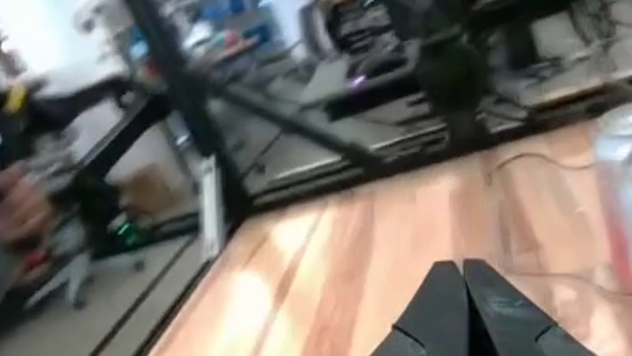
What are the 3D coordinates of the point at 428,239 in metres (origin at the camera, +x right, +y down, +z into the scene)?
(0.120, 0.065, 0.546)

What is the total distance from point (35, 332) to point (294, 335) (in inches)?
124.72

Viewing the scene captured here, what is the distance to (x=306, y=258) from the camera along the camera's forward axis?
624mm

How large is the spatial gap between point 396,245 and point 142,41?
453 mm

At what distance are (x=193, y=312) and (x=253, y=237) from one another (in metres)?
0.171

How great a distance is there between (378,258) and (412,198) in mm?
142

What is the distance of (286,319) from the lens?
51.3 centimetres

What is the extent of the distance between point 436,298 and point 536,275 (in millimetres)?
373

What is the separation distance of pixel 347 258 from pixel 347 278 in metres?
0.046

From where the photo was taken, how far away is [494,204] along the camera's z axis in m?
0.558

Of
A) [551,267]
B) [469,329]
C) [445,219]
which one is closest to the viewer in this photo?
[469,329]

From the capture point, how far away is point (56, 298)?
3604mm

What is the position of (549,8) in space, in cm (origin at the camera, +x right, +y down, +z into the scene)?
(50.9, -37.0, 110.1)

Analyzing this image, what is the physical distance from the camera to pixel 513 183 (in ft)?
1.938

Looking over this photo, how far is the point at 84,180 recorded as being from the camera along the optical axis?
0.875m

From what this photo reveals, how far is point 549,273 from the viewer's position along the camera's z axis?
40.8cm

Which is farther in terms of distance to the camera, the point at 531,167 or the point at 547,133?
the point at 547,133

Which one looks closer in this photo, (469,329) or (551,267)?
(469,329)

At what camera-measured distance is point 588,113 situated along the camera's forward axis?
66.8cm

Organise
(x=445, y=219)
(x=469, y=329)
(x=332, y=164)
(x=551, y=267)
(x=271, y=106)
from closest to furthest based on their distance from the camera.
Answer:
(x=469, y=329), (x=551, y=267), (x=445, y=219), (x=271, y=106), (x=332, y=164)

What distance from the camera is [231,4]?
15.732ft

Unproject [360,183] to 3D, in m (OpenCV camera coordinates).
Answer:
(0.068, 0.009, 0.785)

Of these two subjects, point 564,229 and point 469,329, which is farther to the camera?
point 564,229
